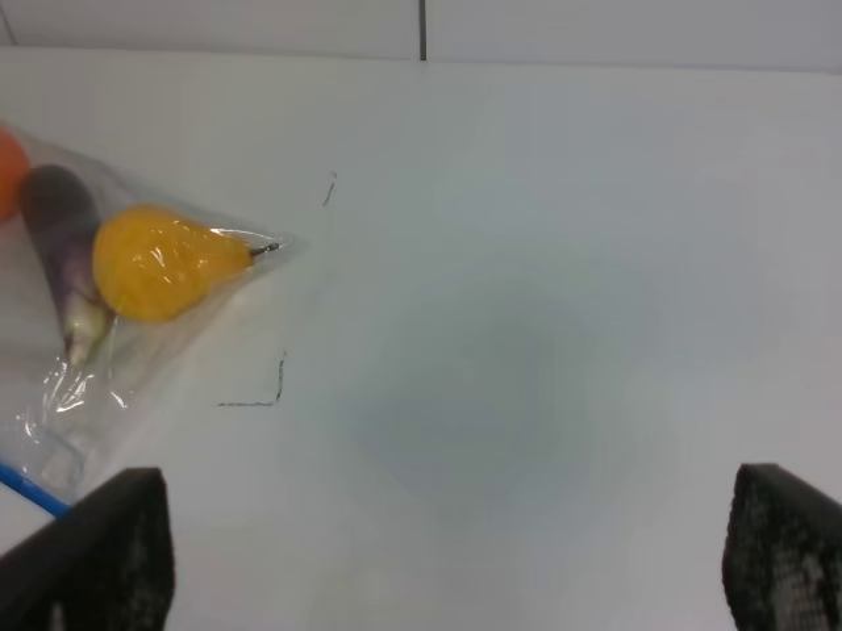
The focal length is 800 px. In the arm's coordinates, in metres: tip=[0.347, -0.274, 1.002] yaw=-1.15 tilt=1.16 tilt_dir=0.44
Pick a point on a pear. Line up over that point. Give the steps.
Pear: at (158, 262)
Going straight down, the gripper lands: below the image
Error right in the image ≈ -0.160 m
Error up in the image ≈ 0.306 m
Image right, in the arm's axes = (cos(yaw), sin(yaw)) = (cos(-1.15), sin(-1.15)) = (0.408, -0.913)
Image up, in the arm's axes = (-sin(yaw), cos(yaw)) = (0.913, 0.408)
Move = error right × image right + error up × image up = -0.160 × (0.408, -0.913) + 0.306 × (0.913, 0.408) = (0.214, 0.271) m
Goal = tip + move = (0.347, -0.274) + (0.214, 0.271) = (0.561, -0.003) m
Distance to move = √(0.214² + 0.271²) = 0.345 m
Already lined up (within 0.02 m)? 0.345 ≥ 0.02, so no
